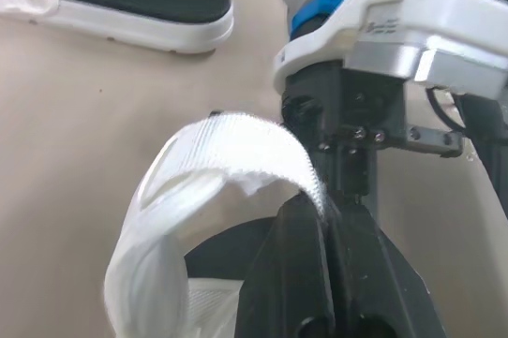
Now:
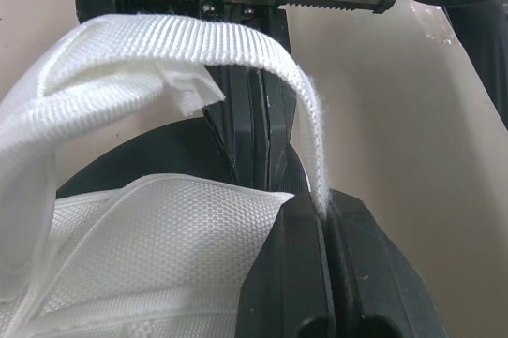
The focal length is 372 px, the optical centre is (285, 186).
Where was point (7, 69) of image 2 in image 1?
[110, 142]
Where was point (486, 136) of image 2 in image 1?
[503, 252]
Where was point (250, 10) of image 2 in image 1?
[354, 151]
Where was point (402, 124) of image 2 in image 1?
[435, 234]
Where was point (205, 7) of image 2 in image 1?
[321, 145]
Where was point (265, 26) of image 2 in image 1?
[363, 164]
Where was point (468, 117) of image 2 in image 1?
[487, 232]
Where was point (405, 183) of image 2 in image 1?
[438, 290]
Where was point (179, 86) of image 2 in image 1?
moved
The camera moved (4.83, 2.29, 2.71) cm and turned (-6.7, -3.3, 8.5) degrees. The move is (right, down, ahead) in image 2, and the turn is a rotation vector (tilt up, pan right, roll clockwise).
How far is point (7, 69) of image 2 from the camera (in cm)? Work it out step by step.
Same point in image 1: (110, 142)
Lens distortion: small
With the camera's turn undone = (110, 142) rotated by (6.7, 3.3, -8.5) degrees = (125, 124)
Shift in x = 125 - 7 = 118 px
Pixels from centre = 125 - 285 = -160 px
Depth = (focal length * move right - pixels from centre * move ahead) / shift = (372 * 4.83 - (-160) * 2.71) / 118 = (1796.76 - (-433.6)) / 118 = 2230.36 / 118 = 18.9 cm
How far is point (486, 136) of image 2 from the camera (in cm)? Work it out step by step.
Same point in image 1: (503, 252)
Lens distortion: small
With the camera's turn undone = (503, 252) rotated by (6.7, 3.3, -8.5) degrees = (535, 174)
Shift in x = 535 - 486 = 49 px
Pixels from centre = 535 - 285 = 250 px
Depth = (focal length * move right - pixels from centre * move ahead) / shift = (372 * 4.83 - 250 * 2.71) / 49 = (1796.76 - 677.5) / 49 = 1119.26 / 49 = 22.8 cm
